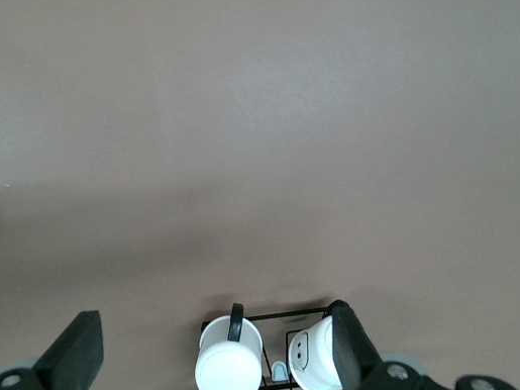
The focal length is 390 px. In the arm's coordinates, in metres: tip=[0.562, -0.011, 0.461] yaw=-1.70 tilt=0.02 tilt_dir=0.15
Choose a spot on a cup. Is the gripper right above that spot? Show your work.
Cup: pixel (228, 363)
Spot straight below the gripper: (236, 184)
Error right in the picture ~ -0.009 m
Error up in the picture ~ -0.215 m
Picture right, in the arm's axes = (cos(yaw), sin(yaw)) = (cos(-1.70), sin(-1.70)) = (-0.129, -0.992)
Picture up, in the arm's axes = (-sin(yaw), cos(yaw)) = (0.992, -0.129)
Move = error right * picture right + error up * picture up = -0.009 * (-0.129, -0.992) + (-0.215) * (0.992, -0.129) = (-0.212, 0.037) m
Target = tip + move = (0.562, -0.011) + (-0.212, 0.037) = (0.350, 0.026) m
Distance to move = sqrt((-0.212)**2 + 0.037**2) = 0.215 m
Lined up (within 0.02 m)? 0.215 >= 0.02, so no
